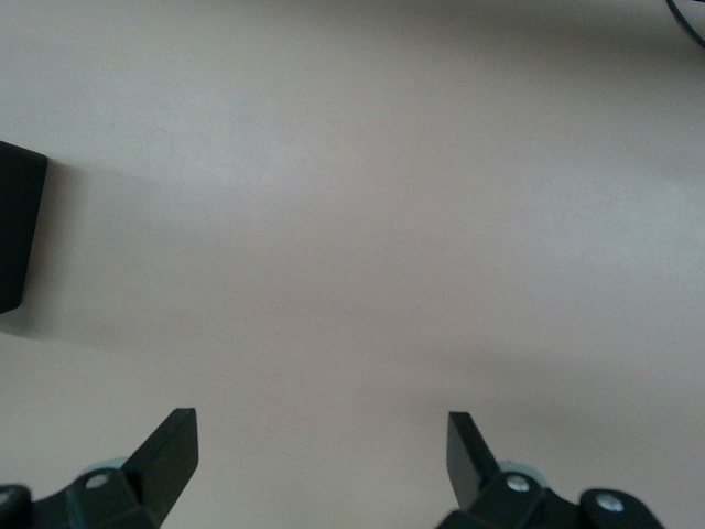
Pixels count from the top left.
The camera sees the point at column 477, row 362 at a depth of fifty-nine centimetres.
The point at column 611, row 368 sits fifty-nine centimetres from the camera.
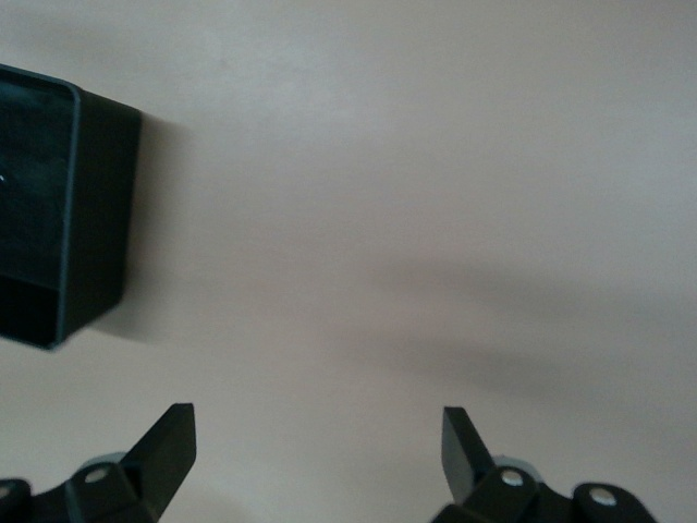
The camera sees the point at column 459, row 271 at a depth of forty-three centimetres.
The point at column 38, row 385 sits fifty-one centimetres from the camera.
